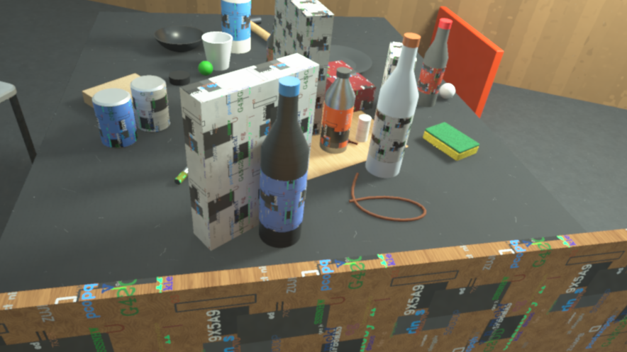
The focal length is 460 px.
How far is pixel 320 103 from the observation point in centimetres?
104.3

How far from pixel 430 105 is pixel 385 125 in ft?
1.324

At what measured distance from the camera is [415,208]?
91.5 centimetres

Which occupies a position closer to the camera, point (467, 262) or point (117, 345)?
point (117, 345)

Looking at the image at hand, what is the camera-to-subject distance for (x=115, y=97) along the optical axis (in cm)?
93.8

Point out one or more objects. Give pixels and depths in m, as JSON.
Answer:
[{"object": "can", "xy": [115, 117], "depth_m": 0.935}, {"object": "ball", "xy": [447, 91], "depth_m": 1.285}, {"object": "bottle", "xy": [337, 113], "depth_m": 0.977}]

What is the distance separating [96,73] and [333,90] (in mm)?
698

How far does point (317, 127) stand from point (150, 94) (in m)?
0.379

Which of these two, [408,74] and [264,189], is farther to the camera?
[408,74]

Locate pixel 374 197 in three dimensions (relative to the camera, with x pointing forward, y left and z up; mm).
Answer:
(923, -123, -43)

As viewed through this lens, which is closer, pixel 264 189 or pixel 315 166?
pixel 264 189

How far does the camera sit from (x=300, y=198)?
2.452 feet

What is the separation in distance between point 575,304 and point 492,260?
219 millimetres

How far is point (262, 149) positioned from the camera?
70.2 cm

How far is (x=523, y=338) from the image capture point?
27.61 inches

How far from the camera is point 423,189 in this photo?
3.173 feet

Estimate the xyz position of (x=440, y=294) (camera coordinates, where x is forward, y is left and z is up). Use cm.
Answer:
(57.7, -16.1, -15.1)

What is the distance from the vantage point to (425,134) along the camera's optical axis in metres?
1.118
